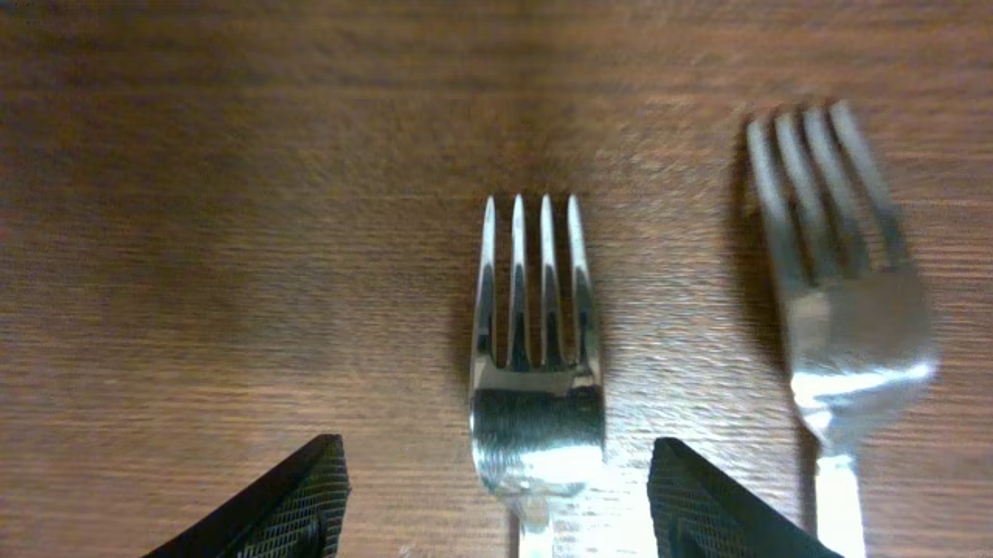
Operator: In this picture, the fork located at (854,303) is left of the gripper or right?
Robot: Right.
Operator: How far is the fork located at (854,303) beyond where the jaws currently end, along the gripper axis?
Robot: ~10 millimeters.
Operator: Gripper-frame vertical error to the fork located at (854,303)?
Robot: 29 millimeters up.
